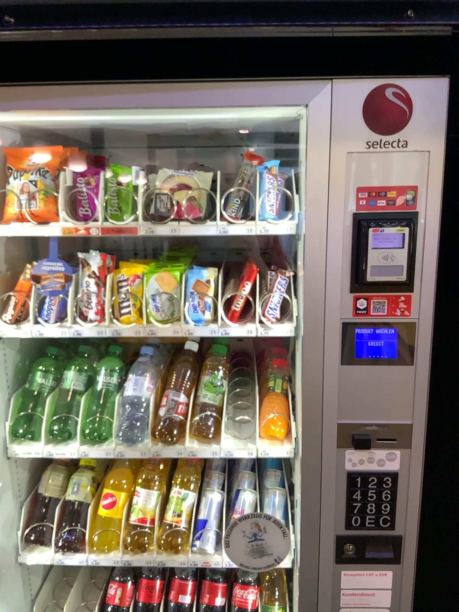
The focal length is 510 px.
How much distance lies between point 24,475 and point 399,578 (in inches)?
34.2

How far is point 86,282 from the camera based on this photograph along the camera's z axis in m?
1.09

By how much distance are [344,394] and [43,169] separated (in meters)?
0.76

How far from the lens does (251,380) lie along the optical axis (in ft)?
4.74

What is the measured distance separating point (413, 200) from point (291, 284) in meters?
0.29

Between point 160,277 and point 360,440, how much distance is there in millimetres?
512

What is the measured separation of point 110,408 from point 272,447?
1.27ft

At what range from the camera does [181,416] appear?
1.15 metres

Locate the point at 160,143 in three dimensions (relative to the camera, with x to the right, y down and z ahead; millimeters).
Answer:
(-207, -473, 1561)

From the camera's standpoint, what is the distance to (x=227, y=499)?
129 centimetres

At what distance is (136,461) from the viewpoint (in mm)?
1242

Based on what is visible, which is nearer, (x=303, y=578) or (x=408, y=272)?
(x=408, y=272)

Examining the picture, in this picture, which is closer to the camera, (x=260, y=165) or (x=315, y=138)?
(x=315, y=138)

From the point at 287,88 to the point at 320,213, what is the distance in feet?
0.66

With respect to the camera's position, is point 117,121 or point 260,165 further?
point 117,121

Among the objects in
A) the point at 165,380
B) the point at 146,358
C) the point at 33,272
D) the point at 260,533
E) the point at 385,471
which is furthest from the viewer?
the point at 146,358

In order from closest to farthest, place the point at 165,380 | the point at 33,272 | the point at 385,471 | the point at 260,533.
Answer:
the point at 385,471 < the point at 260,533 < the point at 33,272 < the point at 165,380

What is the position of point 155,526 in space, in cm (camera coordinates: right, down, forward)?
(-18, 55, 125)

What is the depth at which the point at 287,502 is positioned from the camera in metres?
1.21

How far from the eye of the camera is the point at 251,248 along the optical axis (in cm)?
125

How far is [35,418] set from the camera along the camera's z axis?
114 cm

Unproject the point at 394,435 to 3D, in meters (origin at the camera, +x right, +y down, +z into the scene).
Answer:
(0.30, 0.24, 0.92)

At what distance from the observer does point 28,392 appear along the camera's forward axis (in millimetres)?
1163
